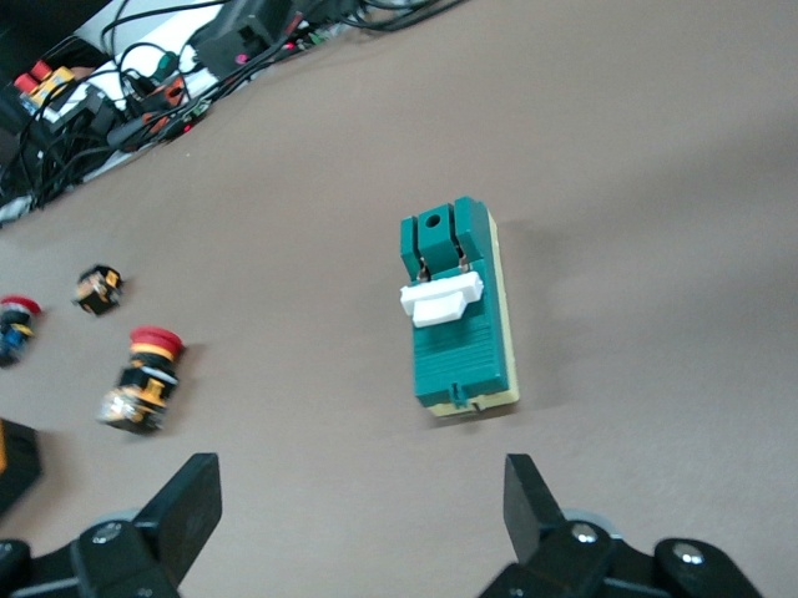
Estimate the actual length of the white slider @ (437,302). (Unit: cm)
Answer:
3.8 cm
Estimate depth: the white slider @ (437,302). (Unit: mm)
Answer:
227 mm
